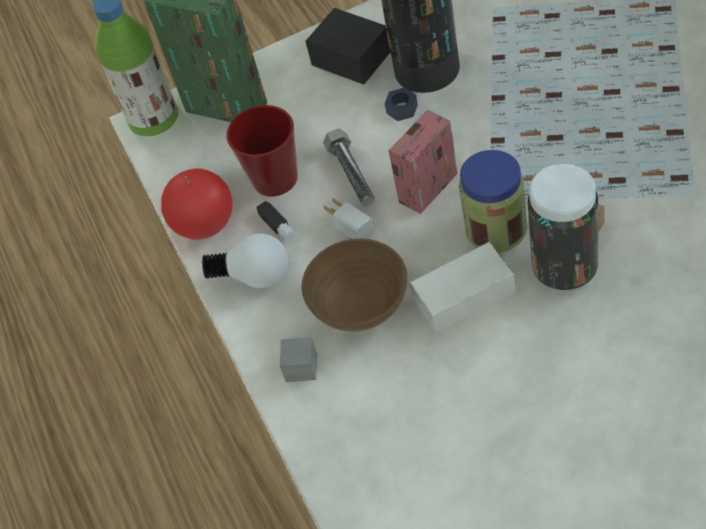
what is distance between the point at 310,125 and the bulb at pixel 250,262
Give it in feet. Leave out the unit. 0.8
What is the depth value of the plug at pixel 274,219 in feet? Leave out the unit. 4.5
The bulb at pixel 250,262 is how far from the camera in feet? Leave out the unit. 4.2
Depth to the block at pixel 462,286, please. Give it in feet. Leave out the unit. 4.1
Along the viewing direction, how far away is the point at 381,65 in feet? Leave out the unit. 4.9
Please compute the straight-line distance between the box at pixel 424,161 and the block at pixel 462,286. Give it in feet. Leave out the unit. 0.5
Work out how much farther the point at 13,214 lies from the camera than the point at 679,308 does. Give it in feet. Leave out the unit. 4.0
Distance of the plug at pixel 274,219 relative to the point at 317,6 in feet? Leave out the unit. 4.6
